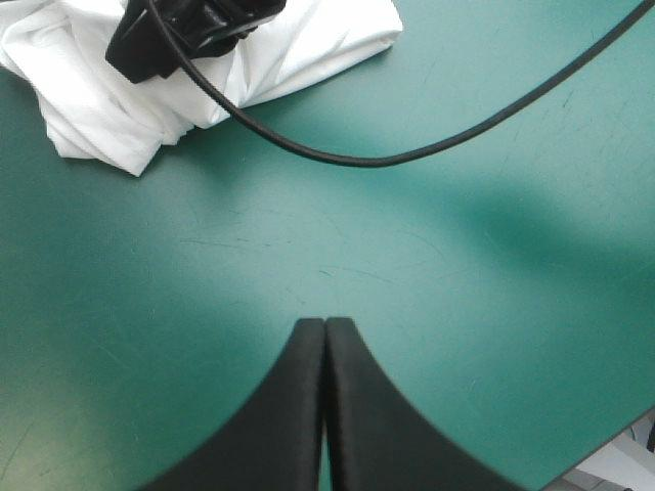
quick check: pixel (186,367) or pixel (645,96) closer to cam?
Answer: pixel (186,367)
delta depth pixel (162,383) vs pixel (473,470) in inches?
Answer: around 10.1 inches
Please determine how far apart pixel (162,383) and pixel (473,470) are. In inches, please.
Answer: around 11.4 inches
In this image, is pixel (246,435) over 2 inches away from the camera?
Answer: yes
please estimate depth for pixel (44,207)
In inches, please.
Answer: around 12.9 inches
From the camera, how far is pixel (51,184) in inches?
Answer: around 13.0 inches
